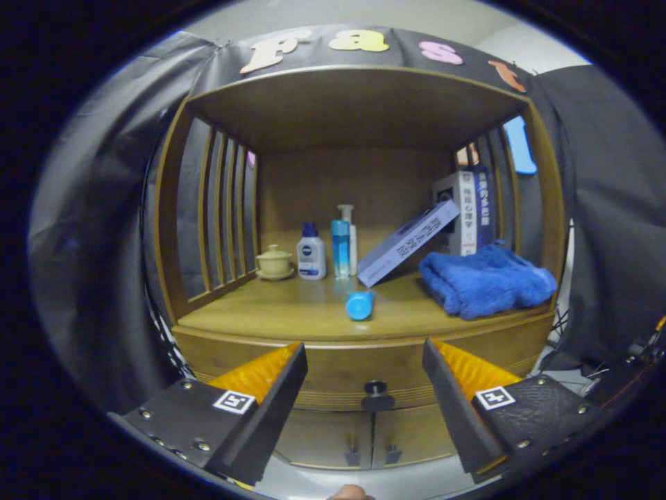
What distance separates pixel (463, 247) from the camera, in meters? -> From the viewpoint of this photo, pixel (463, 247) is 0.386m away.
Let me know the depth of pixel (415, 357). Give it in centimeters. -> The z-distance from the camera to pixel (415, 357) is 21.2cm.
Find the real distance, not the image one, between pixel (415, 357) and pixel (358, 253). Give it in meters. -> Measured point to point, pixel (415, 357) and pixel (358, 253) are 0.389m apart.
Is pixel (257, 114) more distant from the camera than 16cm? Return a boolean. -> true
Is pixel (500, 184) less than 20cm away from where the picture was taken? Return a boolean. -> false
